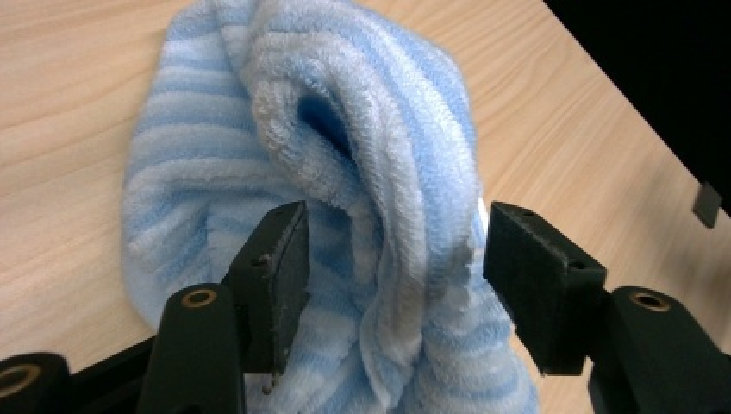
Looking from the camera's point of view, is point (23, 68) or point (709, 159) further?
point (709, 159)

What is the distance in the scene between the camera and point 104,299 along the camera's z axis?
0.431 feet

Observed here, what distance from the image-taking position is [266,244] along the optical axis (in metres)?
0.079

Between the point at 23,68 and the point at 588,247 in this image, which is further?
the point at 588,247

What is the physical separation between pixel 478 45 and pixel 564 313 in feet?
0.830

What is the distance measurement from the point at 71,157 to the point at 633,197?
344mm

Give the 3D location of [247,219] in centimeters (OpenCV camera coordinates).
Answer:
(-4.1, 0.4, 12.8)

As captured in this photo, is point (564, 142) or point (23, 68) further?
point (564, 142)

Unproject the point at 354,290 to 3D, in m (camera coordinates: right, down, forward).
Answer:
(-0.003, 0.024, 0.109)

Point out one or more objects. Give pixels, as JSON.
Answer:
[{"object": "towel", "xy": [345, 130]}]

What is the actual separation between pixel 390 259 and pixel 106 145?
127mm

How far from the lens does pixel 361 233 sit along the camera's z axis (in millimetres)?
110

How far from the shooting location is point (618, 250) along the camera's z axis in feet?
0.823

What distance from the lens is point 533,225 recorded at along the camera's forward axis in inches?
3.33

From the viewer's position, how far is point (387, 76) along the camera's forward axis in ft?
0.311

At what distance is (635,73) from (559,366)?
40.5cm

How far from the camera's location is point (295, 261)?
0.288 ft

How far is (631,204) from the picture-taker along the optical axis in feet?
0.907
